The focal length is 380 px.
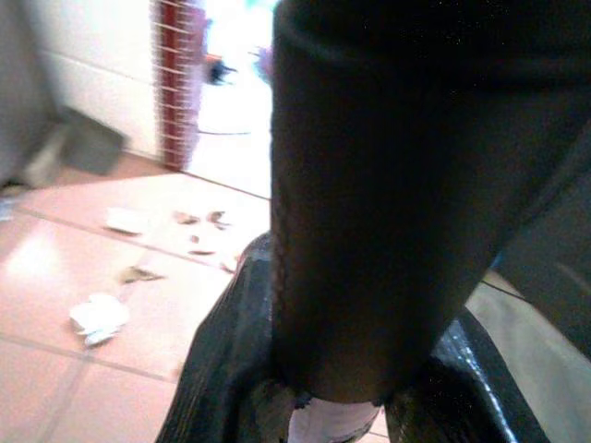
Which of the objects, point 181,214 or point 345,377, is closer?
point 345,377

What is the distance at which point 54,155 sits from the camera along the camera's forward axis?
0.962m

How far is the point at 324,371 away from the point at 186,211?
1.001 m

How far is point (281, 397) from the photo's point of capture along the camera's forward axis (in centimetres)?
6.2

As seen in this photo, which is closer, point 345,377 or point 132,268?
point 345,377

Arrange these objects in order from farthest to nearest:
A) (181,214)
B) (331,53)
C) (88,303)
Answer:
(181,214)
(88,303)
(331,53)

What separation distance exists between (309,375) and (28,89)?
3.420ft

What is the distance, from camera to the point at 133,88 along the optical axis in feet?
3.121

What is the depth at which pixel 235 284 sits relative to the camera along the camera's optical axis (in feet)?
0.223

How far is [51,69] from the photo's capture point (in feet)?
3.002

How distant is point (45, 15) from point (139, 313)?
2.338 ft

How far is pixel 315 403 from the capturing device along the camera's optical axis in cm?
6.9

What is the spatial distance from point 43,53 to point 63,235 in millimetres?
428

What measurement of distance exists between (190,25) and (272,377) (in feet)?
2.918

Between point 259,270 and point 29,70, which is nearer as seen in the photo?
point 259,270

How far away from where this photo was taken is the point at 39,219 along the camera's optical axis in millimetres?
895

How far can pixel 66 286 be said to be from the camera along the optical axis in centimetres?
82.5

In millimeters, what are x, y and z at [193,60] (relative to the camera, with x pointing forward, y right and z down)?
(879, -237, -366)

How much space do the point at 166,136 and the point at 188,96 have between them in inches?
6.25

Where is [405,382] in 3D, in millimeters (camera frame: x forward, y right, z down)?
(65, 19, 29)

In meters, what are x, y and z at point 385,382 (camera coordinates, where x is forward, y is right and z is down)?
(0.064, 0.016, 0.028)

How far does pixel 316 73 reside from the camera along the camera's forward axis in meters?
0.050

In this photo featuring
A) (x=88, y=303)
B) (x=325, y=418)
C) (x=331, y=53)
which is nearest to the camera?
(x=331, y=53)
